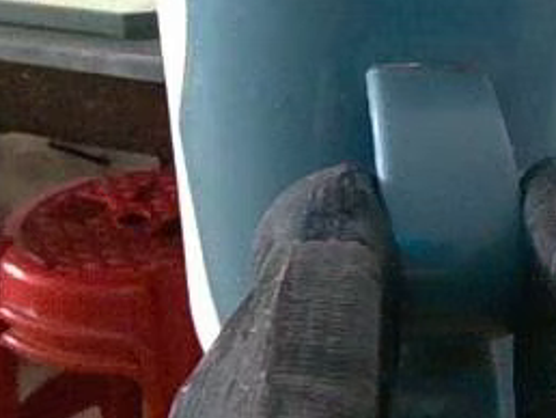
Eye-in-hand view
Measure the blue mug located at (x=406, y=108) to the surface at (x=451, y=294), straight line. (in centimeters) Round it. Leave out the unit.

2

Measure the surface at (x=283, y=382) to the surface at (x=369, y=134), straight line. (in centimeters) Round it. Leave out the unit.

5

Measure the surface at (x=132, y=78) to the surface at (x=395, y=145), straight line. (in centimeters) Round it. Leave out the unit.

58

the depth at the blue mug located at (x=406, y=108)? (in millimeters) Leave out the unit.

95

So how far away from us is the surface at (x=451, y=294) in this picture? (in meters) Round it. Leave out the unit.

0.08

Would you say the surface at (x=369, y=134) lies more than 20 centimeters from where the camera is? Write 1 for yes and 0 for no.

0

